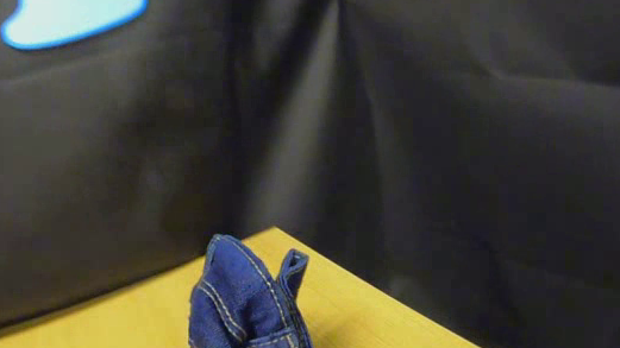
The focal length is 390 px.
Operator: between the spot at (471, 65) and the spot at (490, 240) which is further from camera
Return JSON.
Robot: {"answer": "spot at (490, 240)"}
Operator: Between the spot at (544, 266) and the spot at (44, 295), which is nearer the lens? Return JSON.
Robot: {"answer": "spot at (44, 295)"}
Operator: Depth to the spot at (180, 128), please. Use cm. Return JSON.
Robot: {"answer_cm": 47.9}
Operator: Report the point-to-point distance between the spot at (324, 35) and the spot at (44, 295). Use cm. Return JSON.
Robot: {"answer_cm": 63.2}
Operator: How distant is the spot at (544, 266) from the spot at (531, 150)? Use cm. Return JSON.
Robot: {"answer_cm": 21.7}
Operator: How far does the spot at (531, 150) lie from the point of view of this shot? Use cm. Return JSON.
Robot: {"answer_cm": 49.8}
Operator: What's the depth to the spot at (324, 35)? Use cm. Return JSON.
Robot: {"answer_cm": 60.1}
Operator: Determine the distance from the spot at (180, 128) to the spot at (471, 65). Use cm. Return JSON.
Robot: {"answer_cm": 43.1}
